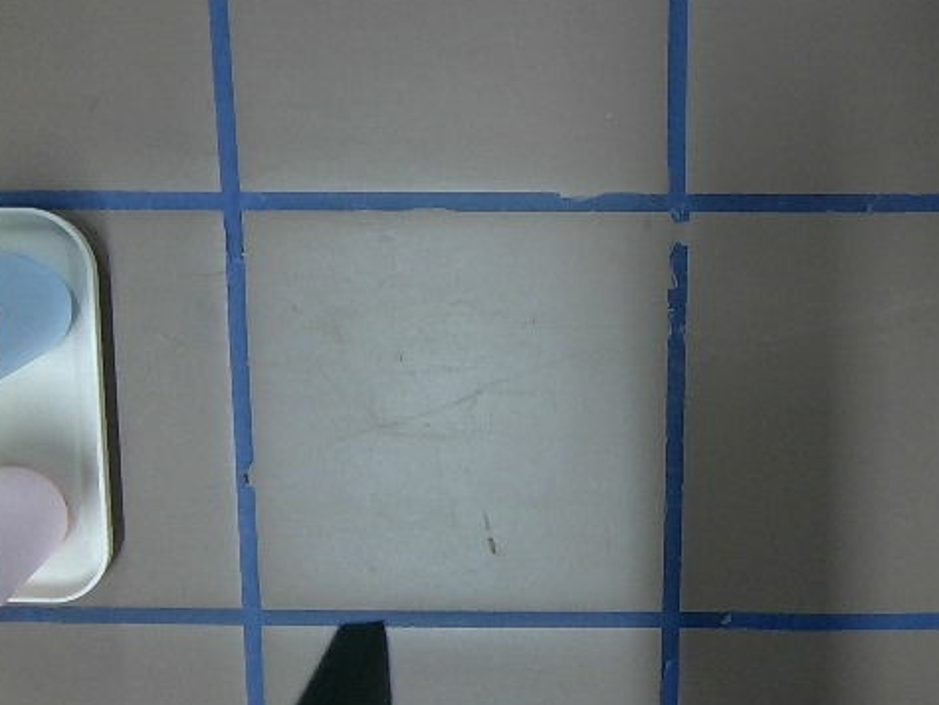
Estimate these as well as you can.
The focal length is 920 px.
Tell the distance of the fingers tips to the cup at [14, 307]. Answer: approx 406 millimeters
